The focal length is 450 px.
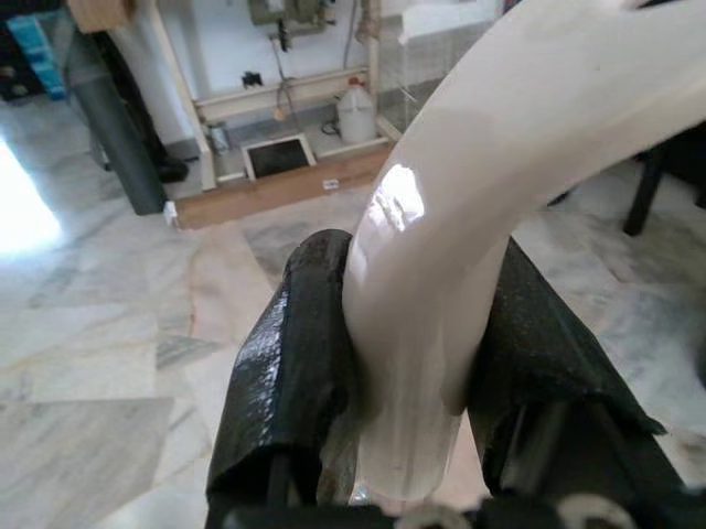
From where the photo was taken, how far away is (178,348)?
1.095 metres

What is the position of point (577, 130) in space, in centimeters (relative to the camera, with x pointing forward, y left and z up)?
(7.1, -3.6, 2.1)

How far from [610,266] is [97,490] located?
1261mm

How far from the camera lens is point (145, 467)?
875mm

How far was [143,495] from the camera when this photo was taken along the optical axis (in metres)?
0.840

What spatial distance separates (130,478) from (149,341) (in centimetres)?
35.4

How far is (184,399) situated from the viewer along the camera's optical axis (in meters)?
0.980

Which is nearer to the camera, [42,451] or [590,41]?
[590,41]

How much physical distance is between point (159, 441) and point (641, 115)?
103.6 cm

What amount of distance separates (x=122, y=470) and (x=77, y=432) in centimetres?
15.9

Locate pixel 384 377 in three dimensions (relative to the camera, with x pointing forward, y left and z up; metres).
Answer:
(0.069, -0.005, -0.018)

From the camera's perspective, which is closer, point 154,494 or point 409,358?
point 409,358

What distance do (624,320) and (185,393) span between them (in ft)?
3.264

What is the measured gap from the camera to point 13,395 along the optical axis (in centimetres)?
104.9

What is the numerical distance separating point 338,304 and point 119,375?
3.799ft

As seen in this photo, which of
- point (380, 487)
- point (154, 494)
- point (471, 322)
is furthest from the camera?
point (154, 494)

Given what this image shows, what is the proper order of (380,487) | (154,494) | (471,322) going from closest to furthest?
(471,322) < (380,487) < (154,494)

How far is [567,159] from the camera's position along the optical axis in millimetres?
74

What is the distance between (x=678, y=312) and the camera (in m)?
0.997

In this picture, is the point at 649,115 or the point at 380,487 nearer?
the point at 649,115

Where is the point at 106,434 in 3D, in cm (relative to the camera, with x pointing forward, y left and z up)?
(93.8, 52.4, -37.1)

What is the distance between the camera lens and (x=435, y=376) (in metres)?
0.068

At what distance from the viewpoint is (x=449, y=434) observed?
0.085 metres
